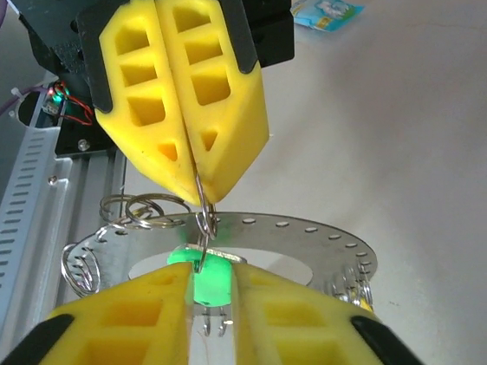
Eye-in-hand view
jaw tips to the green key located at (210, 283) forward along the approach axis: 1.8 cm
Cam-frame end effector up/down to face the green key located at (210, 283): Down
